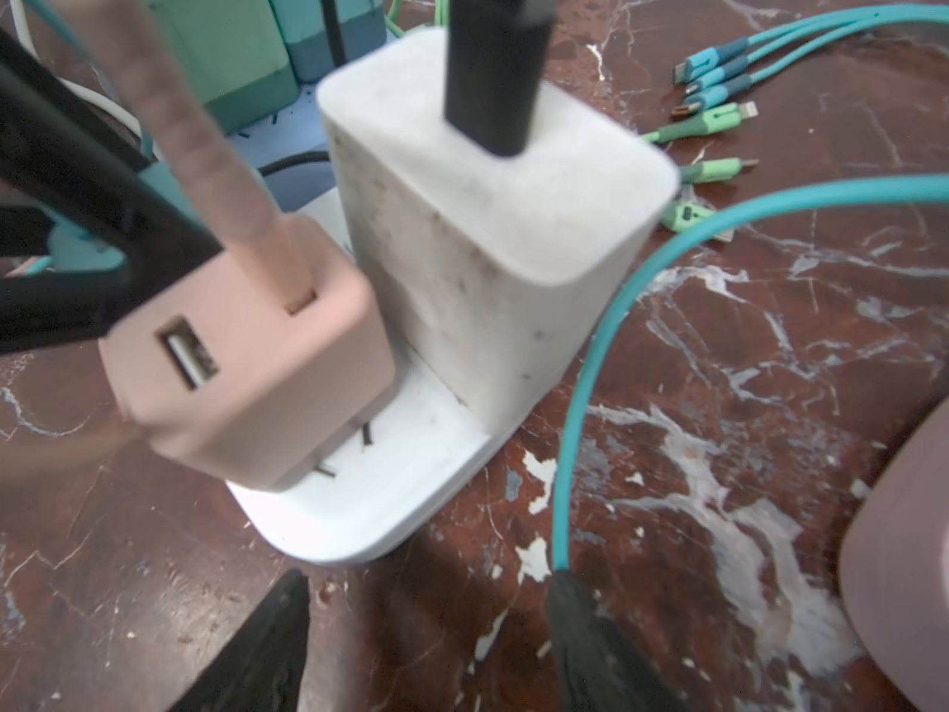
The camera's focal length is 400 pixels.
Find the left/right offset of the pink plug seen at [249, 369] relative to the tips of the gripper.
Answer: From here, 2.5 cm to the left.
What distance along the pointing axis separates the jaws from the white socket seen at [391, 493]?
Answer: 1.1 cm along the approach axis.
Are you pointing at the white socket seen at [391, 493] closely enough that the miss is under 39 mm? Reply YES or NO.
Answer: YES
